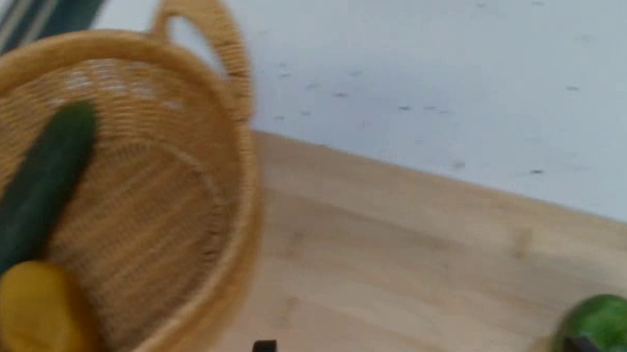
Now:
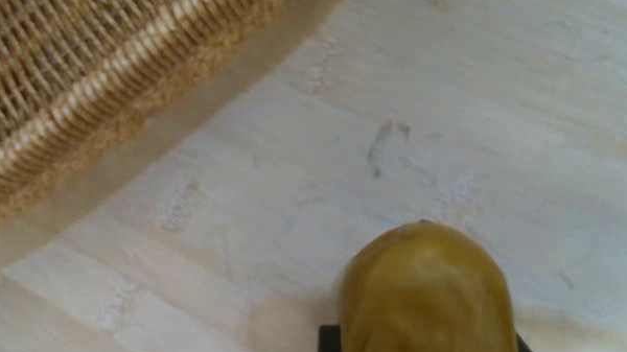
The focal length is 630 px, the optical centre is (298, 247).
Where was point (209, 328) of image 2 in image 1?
out of view
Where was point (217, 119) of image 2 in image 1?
out of view
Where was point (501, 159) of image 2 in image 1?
out of view
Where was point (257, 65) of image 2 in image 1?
out of view
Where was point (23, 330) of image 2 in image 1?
out of view
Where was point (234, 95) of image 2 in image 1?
out of view
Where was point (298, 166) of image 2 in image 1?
out of view
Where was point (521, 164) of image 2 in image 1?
out of view
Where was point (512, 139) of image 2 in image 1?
out of view
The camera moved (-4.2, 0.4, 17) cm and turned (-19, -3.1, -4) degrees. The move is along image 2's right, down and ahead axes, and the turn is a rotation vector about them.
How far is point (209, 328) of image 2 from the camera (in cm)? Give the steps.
Same point in image 1: out of view, so can't triangulate
Depth by eye: about 23.4 cm
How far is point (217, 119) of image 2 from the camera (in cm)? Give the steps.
Same point in image 1: out of view, so can't triangulate
Depth by eye: about 24.4 cm
